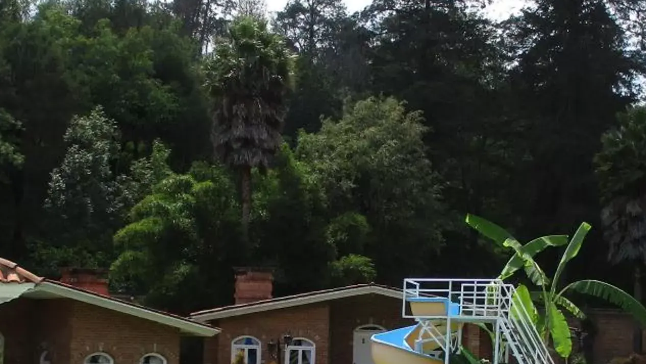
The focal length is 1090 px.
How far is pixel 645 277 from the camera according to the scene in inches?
2007

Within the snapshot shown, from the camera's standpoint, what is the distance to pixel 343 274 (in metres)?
44.2

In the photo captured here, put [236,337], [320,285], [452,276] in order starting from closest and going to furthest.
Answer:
[236,337] → [320,285] → [452,276]

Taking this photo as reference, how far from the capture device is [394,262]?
159 feet

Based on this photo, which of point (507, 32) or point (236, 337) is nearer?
point (236, 337)

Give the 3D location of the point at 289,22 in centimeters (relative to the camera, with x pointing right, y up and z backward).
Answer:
(-235, 1098, -7710)

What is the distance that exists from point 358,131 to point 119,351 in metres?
20.9

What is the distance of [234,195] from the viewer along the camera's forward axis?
44840 millimetres

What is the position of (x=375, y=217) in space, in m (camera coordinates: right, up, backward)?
(2.29, -1.54, -47.70)

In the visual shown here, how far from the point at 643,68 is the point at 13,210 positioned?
32302 mm

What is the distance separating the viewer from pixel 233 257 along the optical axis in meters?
43.7

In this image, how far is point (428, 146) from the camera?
54.5m

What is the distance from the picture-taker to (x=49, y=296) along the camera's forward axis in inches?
1184

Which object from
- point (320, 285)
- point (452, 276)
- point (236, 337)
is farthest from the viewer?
point (452, 276)

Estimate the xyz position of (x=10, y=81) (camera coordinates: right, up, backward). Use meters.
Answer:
(-14.99, 4.77, -52.94)

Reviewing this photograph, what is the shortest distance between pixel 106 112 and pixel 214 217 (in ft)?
50.0

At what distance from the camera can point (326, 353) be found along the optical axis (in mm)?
37010

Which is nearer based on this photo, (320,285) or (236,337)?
(236,337)

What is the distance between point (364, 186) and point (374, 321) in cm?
1078

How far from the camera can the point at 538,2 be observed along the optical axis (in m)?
57.2

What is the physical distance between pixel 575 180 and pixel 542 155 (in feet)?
6.92

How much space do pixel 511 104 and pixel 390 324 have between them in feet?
71.6
